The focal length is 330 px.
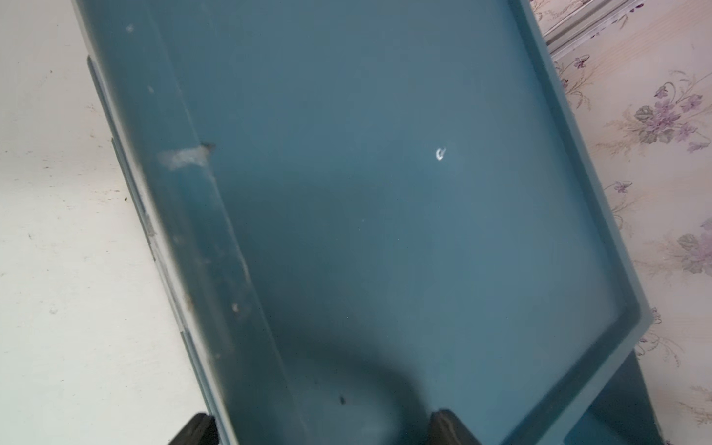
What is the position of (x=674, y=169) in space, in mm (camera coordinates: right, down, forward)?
(524, -80, 602)

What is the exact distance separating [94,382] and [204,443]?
21.5 cm

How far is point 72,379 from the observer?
0.213 metres

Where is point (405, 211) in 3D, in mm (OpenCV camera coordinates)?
(16, -3, 112)

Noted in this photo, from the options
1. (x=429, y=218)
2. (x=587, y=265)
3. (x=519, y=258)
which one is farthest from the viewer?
(x=587, y=265)

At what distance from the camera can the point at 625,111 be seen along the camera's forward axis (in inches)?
25.43

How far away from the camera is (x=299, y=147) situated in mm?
94

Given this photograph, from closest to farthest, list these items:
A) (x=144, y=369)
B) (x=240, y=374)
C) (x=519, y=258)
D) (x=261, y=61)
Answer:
(x=240, y=374), (x=261, y=61), (x=519, y=258), (x=144, y=369)

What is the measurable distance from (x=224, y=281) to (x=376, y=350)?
0.163 feet

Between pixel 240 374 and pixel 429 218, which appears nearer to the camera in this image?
pixel 240 374

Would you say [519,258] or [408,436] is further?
[519,258]

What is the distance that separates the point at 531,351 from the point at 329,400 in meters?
0.087

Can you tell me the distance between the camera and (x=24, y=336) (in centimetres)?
20.5

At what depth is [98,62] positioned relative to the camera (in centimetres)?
6.7

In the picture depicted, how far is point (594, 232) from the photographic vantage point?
173 mm

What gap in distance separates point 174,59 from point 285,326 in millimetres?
67

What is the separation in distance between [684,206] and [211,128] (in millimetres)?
772

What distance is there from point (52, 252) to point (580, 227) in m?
0.339

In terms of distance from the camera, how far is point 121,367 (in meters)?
0.229

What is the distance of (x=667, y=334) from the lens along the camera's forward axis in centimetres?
62.4

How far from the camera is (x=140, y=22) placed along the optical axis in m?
0.071

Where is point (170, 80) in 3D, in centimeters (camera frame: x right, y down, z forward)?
(-4.2, -3.0, 7.1)

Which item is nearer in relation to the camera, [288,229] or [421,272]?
[288,229]
